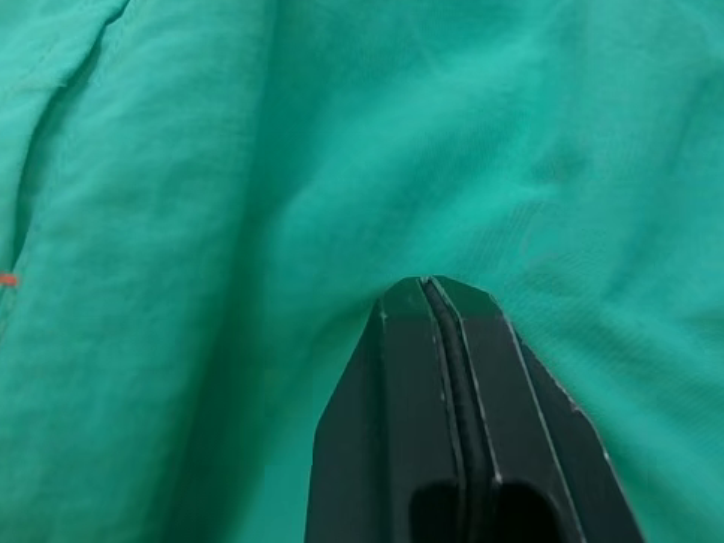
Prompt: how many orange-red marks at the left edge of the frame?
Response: just one

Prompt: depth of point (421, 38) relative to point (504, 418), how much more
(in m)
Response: 0.044 meters

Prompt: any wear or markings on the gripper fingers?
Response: Yes, the dark fingers have pale, scuffed lines along their edges.

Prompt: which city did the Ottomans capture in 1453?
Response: Constantinople

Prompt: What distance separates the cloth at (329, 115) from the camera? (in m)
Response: 0.100 meters

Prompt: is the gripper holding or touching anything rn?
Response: nothing held, jaws look closed over the fabric; can't tell if they're touching it

